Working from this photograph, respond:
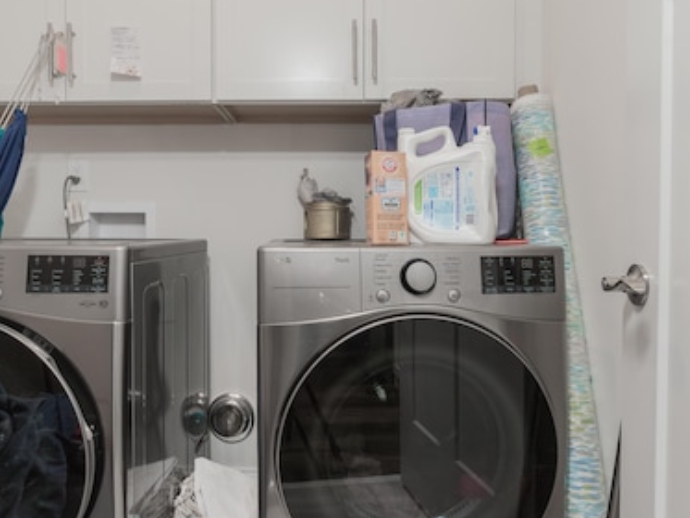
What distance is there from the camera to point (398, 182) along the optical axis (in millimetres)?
1262

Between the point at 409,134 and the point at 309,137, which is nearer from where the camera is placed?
the point at 409,134

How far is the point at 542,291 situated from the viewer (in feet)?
3.89

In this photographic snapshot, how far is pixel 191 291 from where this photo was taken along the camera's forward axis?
5.25ft

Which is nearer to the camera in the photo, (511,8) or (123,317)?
(123,317)

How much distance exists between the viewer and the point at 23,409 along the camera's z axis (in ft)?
3.69

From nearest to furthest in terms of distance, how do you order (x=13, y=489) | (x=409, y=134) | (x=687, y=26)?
(x=687, y=26) < (x=13, y=489) < (x=409, y=134)

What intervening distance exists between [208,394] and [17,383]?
2.44 feet

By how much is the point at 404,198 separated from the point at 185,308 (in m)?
0.73

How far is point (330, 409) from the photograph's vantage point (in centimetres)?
119

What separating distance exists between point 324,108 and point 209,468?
1.11m

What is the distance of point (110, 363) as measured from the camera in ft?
3.70

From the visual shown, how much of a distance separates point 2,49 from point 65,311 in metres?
0.91

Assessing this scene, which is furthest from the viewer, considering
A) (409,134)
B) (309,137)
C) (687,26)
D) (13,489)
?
(309,137)

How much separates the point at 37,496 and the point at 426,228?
1.00m

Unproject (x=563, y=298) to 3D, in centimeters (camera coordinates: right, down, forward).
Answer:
(50, 9, 119)

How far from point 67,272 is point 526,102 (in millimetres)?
1192

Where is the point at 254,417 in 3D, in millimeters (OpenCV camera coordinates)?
(-302, 525, 1831)

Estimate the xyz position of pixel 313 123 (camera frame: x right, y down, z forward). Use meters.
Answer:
(-0.11, -0.48, 1.80)

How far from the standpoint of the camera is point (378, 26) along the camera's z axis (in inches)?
57.8

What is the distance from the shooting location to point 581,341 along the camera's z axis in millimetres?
1234

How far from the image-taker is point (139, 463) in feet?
3.98

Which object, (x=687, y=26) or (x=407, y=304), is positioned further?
(x=407, y=304)
